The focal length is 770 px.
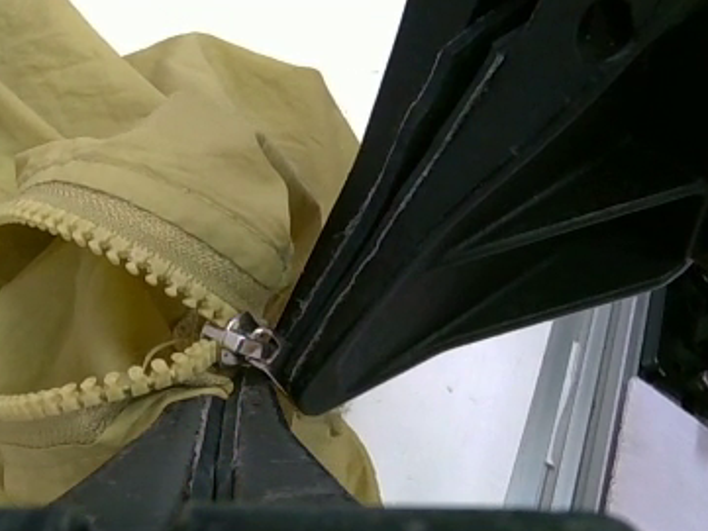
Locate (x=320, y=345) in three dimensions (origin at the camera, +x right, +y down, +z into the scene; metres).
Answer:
(-0.006, 0.014, 0.134)

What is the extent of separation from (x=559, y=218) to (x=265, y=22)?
1.000ft

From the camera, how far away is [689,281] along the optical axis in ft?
1.485

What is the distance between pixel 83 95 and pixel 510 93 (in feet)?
0.564

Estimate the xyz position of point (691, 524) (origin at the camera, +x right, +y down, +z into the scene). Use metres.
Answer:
(0.161, 0.125, 0.384)

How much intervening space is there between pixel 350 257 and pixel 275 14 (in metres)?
0.310

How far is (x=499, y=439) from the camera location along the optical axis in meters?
0.353

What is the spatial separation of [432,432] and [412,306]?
21.4 cm

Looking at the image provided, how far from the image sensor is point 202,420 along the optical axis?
0.364 ft

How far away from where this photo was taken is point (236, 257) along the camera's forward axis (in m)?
0.138

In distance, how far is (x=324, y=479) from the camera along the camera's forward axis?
0.090 meters

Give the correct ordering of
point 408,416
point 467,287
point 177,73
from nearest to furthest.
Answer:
point 467,287 → point 177,73 → point 408,416

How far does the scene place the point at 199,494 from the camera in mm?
84

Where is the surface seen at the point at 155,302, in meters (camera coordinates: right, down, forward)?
(-0.042, 0.008, 0.160)

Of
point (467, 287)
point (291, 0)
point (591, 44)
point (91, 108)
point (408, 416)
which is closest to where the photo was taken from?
point (591, 44)

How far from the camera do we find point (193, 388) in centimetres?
12.8

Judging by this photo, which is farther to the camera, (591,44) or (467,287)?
(467,287)

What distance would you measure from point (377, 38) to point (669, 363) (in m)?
0.235

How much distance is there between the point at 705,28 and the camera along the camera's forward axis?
0.118 m

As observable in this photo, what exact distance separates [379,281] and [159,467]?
5.1 cm

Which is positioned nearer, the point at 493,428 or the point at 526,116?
the point at 526,116

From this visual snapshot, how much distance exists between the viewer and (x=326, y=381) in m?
0.135
